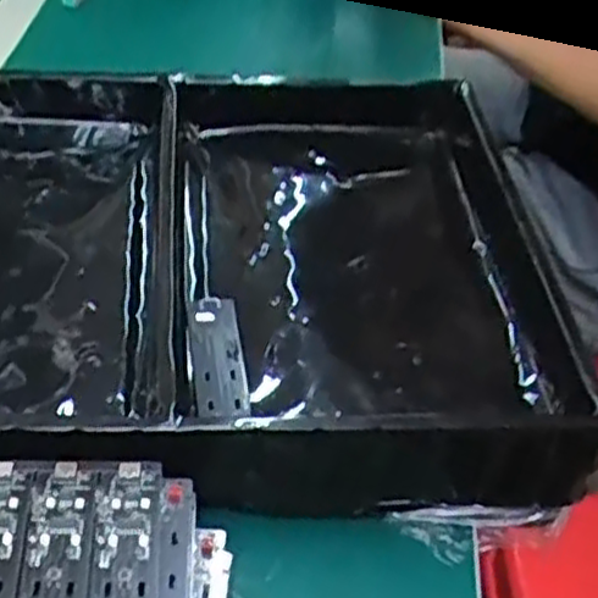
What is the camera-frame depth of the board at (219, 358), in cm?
41.6
